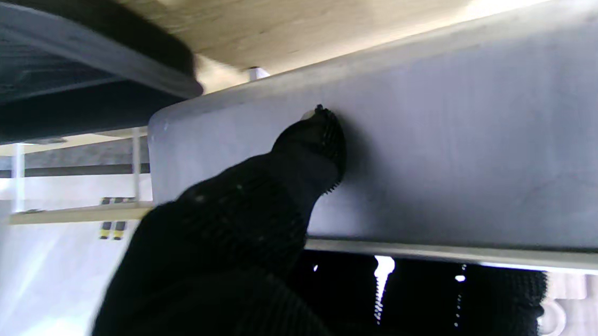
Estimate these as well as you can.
Distance to the surface at <8, 52> exceeds distance to the surface at <244, 5> by how much? [inches] Leave out the unit.
1.7
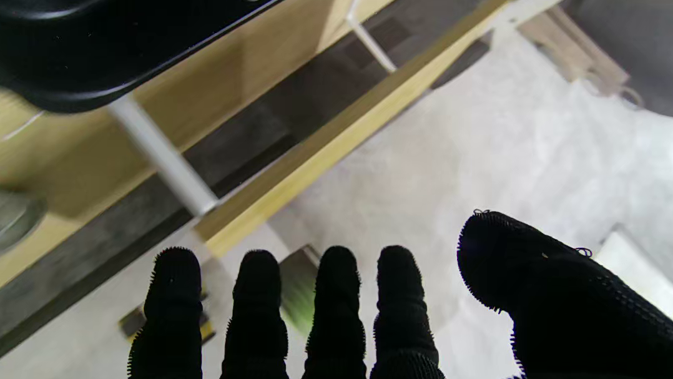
Distance to the surface at <556, 55> exceeds distance to the surface at <341, 198> by how much? [inches] Leave out the unit.
4.9
